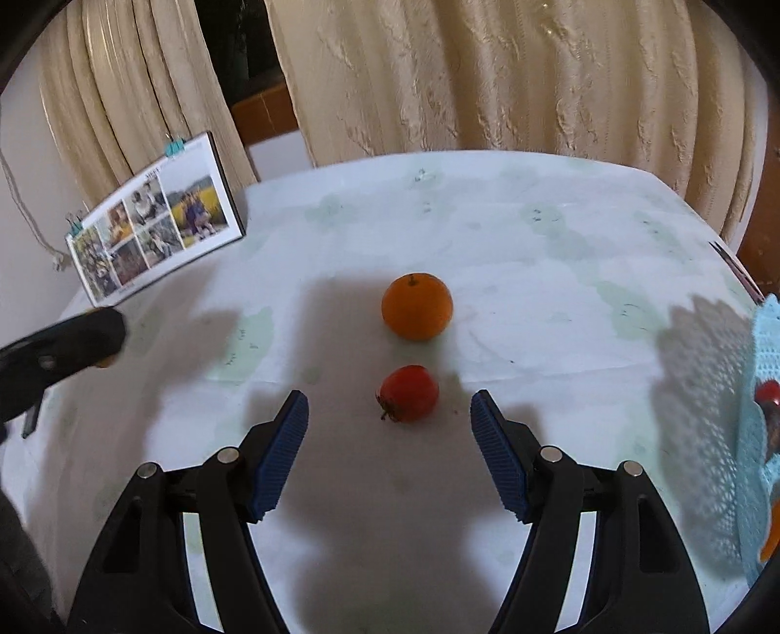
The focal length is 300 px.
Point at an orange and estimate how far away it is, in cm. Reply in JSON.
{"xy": [417, 306], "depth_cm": 15.4}
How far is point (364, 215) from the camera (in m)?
0.282
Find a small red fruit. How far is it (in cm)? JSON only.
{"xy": [408, 393], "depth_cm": 12.9}
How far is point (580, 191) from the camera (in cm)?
25.7
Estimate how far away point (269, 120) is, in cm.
53.2
